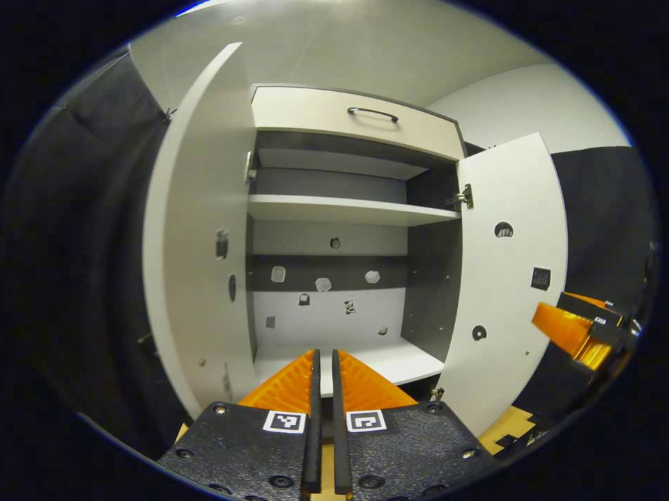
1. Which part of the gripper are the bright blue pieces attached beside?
They're orange, not blue, beside the dark fingers.
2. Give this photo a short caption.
Gripper facing an open cabinet
3. How far back from the lens is the point at pixel (373, 113) (centimetres)? Reply in plain English.
The distance from the camera to the point at pixel (373, 113) is 31.5 cm.
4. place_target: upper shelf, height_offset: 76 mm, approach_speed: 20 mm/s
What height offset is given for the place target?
The height offset given is 76 mm.
5. The point at (371, 95) vs the point at (139, 196), which is nearer the lens? Reply in plain English.
In this photo, of the point at (371, 95) and the point at (139, 196), the one closer to the camera is the point at (371, 95).
6. Measure how far the point at (357, 342) and the point at pixel (373, 113) are from each other. Answer in centimetres. Reply in plain English.
The point at (357, 342) and the point at pixel (373, 113) are 64.5 cm apart.
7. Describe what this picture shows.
A fisheye view past a black and orange gripper shows an open white and grey cabinet with a shelf, small stickers inside and dark drapes on either side.
